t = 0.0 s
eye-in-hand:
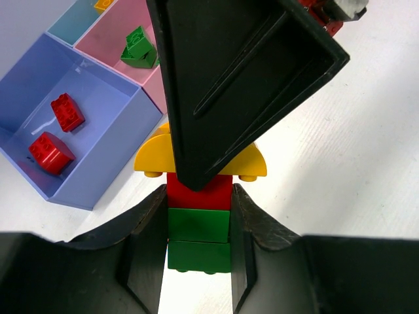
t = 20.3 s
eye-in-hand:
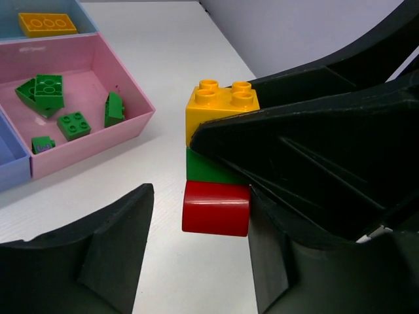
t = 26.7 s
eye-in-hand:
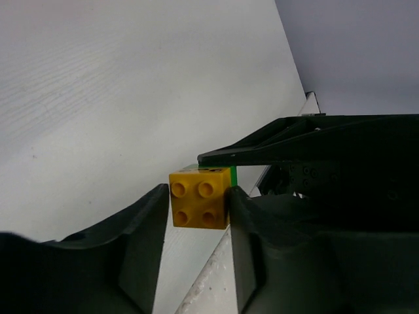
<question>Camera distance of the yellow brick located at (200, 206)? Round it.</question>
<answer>about 5 inches</answer>
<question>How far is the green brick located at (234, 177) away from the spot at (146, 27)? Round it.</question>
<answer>about 10 inches</answer>
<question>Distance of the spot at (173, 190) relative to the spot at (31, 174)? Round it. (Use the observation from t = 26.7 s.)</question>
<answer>about 6 inches</answer>
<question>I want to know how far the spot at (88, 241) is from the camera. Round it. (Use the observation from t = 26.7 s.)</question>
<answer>about 3 inches</answer>
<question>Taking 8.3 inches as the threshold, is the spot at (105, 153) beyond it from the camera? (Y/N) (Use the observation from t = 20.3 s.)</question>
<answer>Y</answer>
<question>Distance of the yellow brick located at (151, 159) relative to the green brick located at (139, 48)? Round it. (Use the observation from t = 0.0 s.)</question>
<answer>about 12 inches</answer>
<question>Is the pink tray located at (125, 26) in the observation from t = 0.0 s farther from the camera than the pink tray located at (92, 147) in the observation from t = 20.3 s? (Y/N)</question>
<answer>Y</answer>
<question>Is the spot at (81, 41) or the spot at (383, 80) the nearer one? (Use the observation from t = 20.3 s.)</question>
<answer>the spot at (383, 80)</answer>
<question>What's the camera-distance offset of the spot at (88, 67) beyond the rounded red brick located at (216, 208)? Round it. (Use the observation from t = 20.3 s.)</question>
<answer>about 12 inches</answer>
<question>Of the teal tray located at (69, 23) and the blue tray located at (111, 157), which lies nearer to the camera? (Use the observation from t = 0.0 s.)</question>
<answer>the blue tray</answer>
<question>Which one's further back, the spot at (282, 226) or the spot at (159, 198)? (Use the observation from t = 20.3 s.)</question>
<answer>the spot at (159, 198)</answer>
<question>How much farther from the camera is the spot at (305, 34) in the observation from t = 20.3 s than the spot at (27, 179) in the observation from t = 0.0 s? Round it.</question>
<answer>13 inches</answer>
